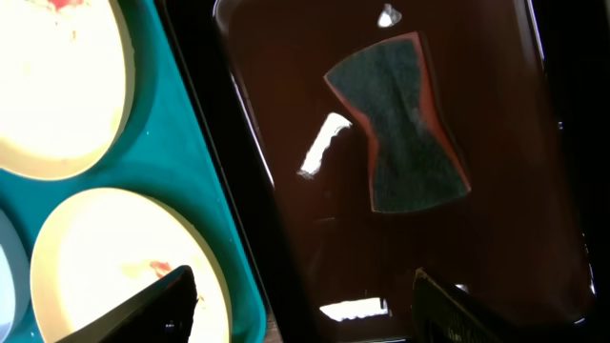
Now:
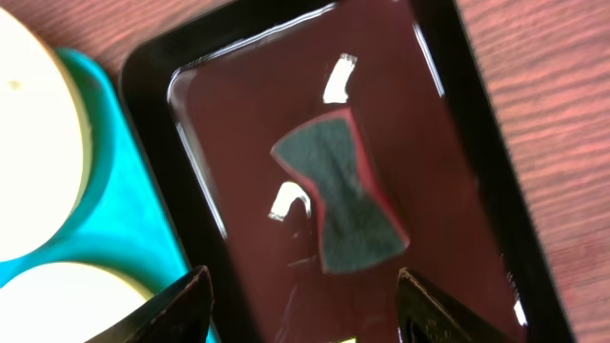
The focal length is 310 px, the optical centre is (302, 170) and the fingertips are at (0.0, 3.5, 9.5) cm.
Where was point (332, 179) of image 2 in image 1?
[392, 111]
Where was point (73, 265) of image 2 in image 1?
[121, 192]
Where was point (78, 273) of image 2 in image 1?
[125, 200]
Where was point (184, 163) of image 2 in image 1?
[228, 92]
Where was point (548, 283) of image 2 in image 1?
out of view
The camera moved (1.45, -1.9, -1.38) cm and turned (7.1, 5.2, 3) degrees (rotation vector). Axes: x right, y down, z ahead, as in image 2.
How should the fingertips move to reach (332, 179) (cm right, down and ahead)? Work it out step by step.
Match in image 1: (392, 111)
Lens distortion: small
With the camera's turn undone = (392, 111) rotated by (-7.1, -5.2, -3) degrees = (359, 147)
Shift in y = 147 − 179 = -32 px
Pixels from centre = 147 − 170 = -23 px
Depth = (focal length × move down − pixels from centre × move ahead) ÷ shift = (310 × (-1.9) − (-23) × (-1.38)) ÷ (-32) = (-589 − 31.74) ÷ (-32) = -620.74 ÷ (-32) = 19.4 cm
Right of the camera = (x − centre x) × depth ÷ focal length = (332 − 302) × 19.4 ÷ 310 = 1.9 cm
Down from the camera = (y − centre y) × depth ÷ focal length = (179 − 170) × 19.4 ÷ 310 = 0.6 cm
Offset = (right, down, depth) − fingertips = (1.9, 0.6, 19.4) − (0.0, 3.5, 9.5) = (1.9, -2.9, 9.9) cm
If I closed now, would that point be between the fingertips? no
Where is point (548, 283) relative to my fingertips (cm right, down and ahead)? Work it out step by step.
Match in image 1: out of view, so can't triangulate
Depth ≈ 16.3 cm
Right of the camera ≈ 13.1 cm
Down from the camera ≈ 6.0 cm
Offset = (right, down, depth) − fingertips = (13.1, 6.0, 16.3) − (0.0, 3.5, 9.5) = (13.1, 2.5, 6.8) cm
If I closed now, would that point be between the fingertips? no
